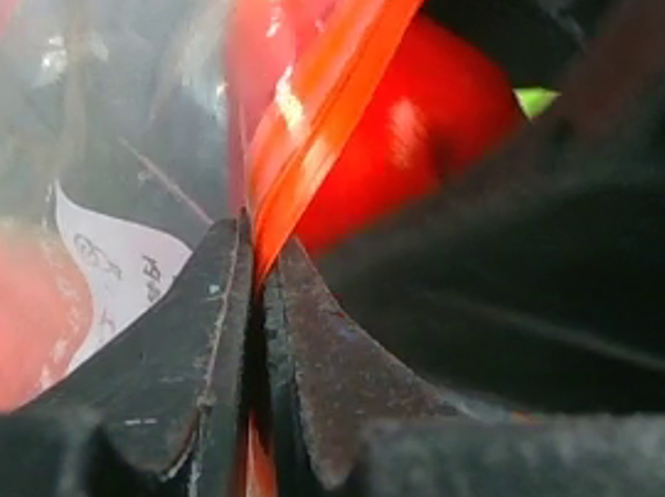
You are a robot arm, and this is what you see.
> Of the two, the spot at <663, 129> and the spot at <511, 107>, which is closest to the camera?
spot at <663, 129>
> Can you tell how much farther the camera is from the spot at <641, 328> than from the spot at <658, 45>, in centimetres?
4.8
> Say the depth of the spot at <230, 311>. I need it in centimetres.
10.8
> How far is the spot at <338, 321> from me, looking through this camera, in centimetres?
10.4
